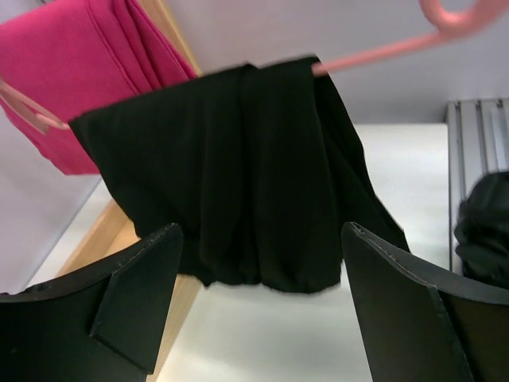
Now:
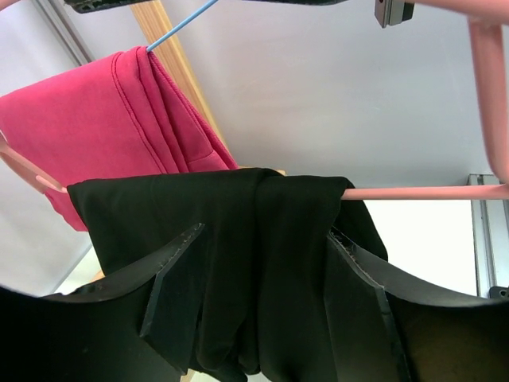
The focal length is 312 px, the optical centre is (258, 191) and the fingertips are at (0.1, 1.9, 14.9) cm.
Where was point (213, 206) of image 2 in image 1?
[202, 105]
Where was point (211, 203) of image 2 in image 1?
[200, 102]
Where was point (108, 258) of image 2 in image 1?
[114, 180]
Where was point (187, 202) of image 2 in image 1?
[180, 106]
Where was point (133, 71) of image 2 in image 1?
[107, 5]
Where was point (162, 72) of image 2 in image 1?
[137, 7]
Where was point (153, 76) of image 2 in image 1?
[128, 10]
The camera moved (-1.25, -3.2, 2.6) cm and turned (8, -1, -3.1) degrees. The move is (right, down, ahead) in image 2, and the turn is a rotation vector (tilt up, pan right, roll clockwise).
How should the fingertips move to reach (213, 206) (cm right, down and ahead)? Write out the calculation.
Match in image 1: (202, 105)
Lens distortion: small
Without the rotation = (202, 105) rotated by (-8, 1, 3.1) degrees = (213, 148)
Disparity in y = 148 - 206 = -58 px
Pixels from centre = 148 - 191 = -43 px
Depth = (focal length · move down - pixels from centre · move ahead) / disparity = (312 · (-3.2) - (-43) · 2.6) / (-58) = (-998.4 - (-111.8)) / (-58) = -886.6 / (-58) = 15.3 cm
Right of the camera = (x - centre x) · depth / focal length = (213 - 258) · 15.3 / 312 = -2.2 cm
Down from the camera = (y - centre y) · depth / focal length = (206 - 191) · 15.3 / 312 = 0.7 cm
From the fingertips = (right, down, depth) - fingertips = (-2.2, 0.7, 15.3) - (0.1, 1.9, 14.9) = (-2.3, -1.2, 0.4) cm
Between the fingers? maybe
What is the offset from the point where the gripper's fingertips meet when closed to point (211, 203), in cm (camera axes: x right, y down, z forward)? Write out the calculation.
Match in image 1: (200, 102)
Lens distortion: small
Without the rotation = (200, 102) rotated by (-8, 1, 3.1) degrees = (211, 145)
Disparity in y = 145 - 203 = -58 px
Pixels from centre = 145 - 191 = -46 px
Depth = (focal length · move down - pixels from centre · move ahead) / disparity = (312 · (-3.2) - (-46) · 2.6) / (-58) = (-998.4 - (-119.6)) / (-58) = -878.8 / (-58) = 15.2 cm
Right of the camera = (x - centre x) · depth / focal length = (211 - 258) · 15.2 / 312 = -2.3 cm
Down from the camera = (y - centre y) · depth / focal length = (203 - 191) · 15.2 / 312 = 0.6 cm
From the fingertips = (right, down, depth) - fingertips = (-2.3, 0.6, 15.2) - (0.1, 1.9, 14.9) = (-2.4, -1.3, 0.3) cm
Between the fingers? maybe
